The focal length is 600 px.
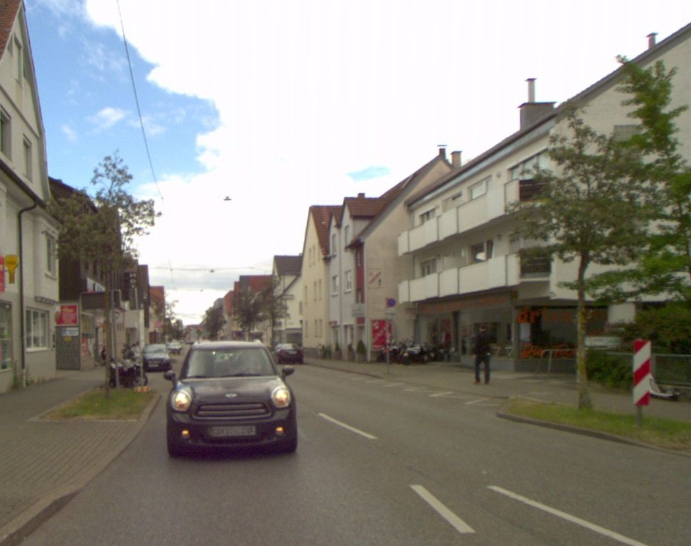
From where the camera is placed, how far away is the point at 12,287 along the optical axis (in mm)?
16601

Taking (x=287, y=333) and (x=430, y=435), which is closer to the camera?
(x=430, y=435)

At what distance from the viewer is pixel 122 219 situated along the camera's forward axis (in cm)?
1370

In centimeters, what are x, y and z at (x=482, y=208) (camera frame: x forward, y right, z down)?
(2685, 519, -248)

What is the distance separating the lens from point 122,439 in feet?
31.1

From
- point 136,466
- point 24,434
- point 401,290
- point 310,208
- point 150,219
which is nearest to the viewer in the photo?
point 136,466

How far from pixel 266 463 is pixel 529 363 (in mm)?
20297

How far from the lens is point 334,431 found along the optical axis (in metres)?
10.4

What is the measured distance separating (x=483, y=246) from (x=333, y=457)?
23848 millimetres

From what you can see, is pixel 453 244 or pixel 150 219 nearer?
pixel 150 219

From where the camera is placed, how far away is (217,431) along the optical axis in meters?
7.62

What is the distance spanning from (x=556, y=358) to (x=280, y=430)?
68.6ft

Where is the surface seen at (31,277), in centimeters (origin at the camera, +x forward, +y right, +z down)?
(1883, -1075, 9)

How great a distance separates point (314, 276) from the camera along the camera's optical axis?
49.6m

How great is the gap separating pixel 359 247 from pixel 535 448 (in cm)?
2948

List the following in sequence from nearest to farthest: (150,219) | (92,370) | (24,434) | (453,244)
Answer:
(24,434)
(150,219)
(92,370)
(453,244)

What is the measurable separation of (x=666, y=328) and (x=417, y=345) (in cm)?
1550

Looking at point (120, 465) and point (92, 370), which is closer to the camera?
point (120, 465)

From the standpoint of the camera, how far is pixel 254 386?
8.59 meters

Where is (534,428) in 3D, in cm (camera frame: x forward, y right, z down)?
(1146, 322, 282)

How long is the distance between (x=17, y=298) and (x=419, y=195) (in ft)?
82.9

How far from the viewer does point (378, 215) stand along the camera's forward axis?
40.1m

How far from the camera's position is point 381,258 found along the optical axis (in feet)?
121
